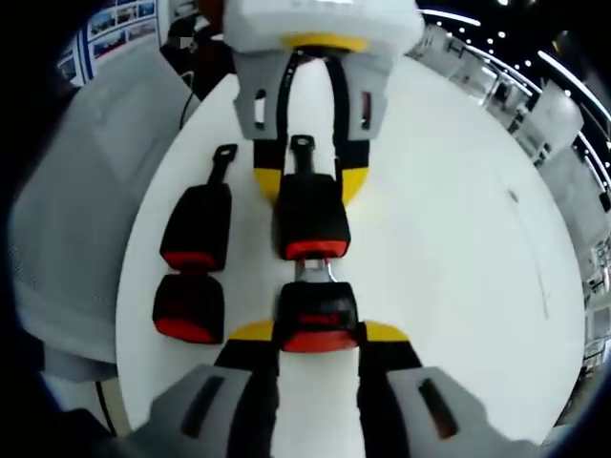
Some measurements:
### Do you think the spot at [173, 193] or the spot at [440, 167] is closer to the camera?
the spot at [173, 193]

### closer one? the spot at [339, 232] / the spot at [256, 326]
the spot at [256, 326]

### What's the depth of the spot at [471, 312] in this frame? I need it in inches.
5.8 in

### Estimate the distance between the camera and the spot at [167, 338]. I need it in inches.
4.5 in

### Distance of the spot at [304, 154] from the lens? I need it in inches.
8.3 in

